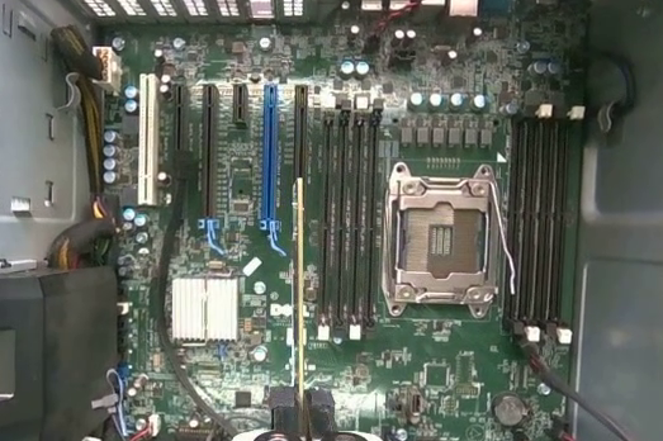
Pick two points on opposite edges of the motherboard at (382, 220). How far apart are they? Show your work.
Real size: about 30.3 cm
Edges: (123, 217), (576, 223)
Apparent size = sqrt((576 - 123)^2 + (223 - 217)^2) = 453 px
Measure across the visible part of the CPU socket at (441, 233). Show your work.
Real size: about 8.3 cm
Edges: (439, 303), (443, 178)
Apparent size = sqrt((443 - 439)^2 + (303 - 178)^2) = 125 px
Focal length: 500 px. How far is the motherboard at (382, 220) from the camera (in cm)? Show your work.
Depth = focal length * real size / apparent size = 500 * 30.3 / 453 = 33.4 cm
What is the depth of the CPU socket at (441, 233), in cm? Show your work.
Depth = focal length * real size / apparent size = 500 * 8.3 / 125 = 33.2 cm
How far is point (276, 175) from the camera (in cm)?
33.8
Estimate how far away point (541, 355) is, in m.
0.34
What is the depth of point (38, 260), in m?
0.27
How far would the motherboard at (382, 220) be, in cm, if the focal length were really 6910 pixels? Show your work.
Depth = focal length * real size / apparent size = 6910 * 30.3 / 453 = 462.2 cm
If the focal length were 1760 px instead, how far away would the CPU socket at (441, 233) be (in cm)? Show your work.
Depth = focal length * real size / apparent size = 1760 * 8.3 / 125 = 116.9 cm
